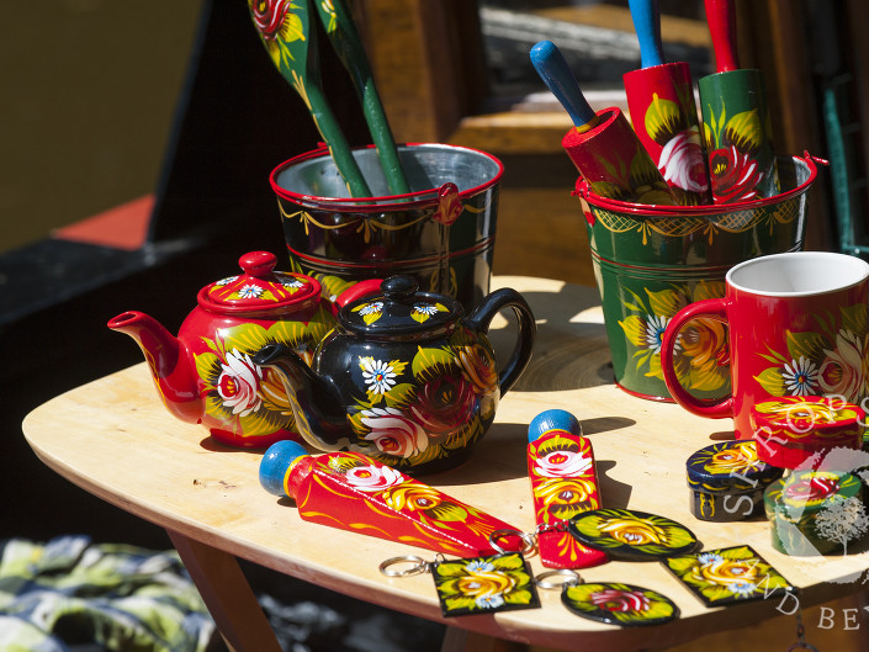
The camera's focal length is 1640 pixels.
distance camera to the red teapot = 98.3 cm
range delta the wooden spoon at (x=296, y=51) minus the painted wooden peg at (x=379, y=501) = 19.0 cm
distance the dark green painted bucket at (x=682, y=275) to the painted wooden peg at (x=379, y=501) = 24.0 cm
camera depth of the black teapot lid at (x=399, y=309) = 94.3 cm
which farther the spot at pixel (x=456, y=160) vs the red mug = the spot at pixel (x=456, y=160)
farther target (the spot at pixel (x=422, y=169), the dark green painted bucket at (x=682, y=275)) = the spot at pixel (x=422, y=169)
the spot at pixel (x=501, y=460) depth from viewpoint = 98.8 cm
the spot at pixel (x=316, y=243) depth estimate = 109.4 cm
